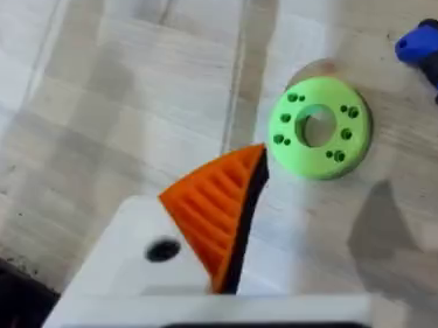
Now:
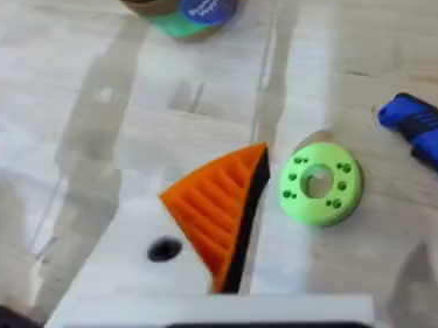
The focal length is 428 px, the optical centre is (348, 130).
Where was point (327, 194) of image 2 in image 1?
[328, 143]
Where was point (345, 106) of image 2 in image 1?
[353, 29]
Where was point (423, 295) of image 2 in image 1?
out of view
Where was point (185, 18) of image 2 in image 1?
out of view
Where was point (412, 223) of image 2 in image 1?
[431, 181]
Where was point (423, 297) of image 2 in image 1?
out of view
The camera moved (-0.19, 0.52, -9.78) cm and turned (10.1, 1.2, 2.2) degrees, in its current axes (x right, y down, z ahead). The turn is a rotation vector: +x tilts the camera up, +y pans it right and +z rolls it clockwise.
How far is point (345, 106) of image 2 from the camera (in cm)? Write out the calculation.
In image 1: (353, 29)
Lens distortion: small
With the camera's turn undone = (353, 29) rotated by (-10.1, -1.2, -2.2) degrees = (342, 106)
Shift in x = 342 − 345 = -3 px, too small to triangulate
Depth by eye ≈ 50.1 cm
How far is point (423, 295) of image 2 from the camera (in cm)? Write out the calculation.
In image 1: out of view, so can't triangulate
Depth by eye ≈ 41.6 cm
